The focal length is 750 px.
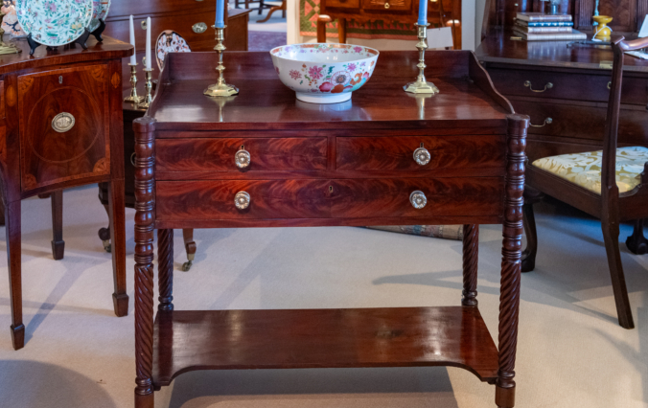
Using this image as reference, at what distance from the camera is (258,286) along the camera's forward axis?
9.30ft

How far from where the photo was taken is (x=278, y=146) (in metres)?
1.77

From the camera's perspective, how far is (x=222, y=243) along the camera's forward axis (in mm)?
3239

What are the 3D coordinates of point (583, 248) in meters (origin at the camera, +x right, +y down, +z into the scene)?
(1.11, 0.19, 3.18)

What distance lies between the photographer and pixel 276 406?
2135mm

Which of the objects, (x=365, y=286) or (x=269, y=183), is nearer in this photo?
(x=269, y=183)

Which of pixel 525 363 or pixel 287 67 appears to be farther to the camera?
pixel 525 363

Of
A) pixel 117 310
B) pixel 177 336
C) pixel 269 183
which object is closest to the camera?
pixel 269 183

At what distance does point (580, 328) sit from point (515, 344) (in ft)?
2.42

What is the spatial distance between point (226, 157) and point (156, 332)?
699 mm

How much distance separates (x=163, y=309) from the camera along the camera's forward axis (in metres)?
2.34

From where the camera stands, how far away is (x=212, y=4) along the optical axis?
3.84 m

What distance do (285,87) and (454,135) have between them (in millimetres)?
568

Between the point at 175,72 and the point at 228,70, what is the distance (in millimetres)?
151

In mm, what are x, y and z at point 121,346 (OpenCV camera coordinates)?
(-658, 462, 2420)

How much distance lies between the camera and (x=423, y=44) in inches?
79.0

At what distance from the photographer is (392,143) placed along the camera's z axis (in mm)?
1774

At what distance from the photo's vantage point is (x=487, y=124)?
5.77 ft

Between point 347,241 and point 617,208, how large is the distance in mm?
1172

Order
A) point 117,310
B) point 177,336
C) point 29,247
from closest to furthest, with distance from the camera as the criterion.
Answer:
point 177,336 → point 117,310 → point 29,247

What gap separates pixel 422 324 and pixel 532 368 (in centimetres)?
38

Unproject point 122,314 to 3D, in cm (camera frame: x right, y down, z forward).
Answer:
(-71, 39, 261)
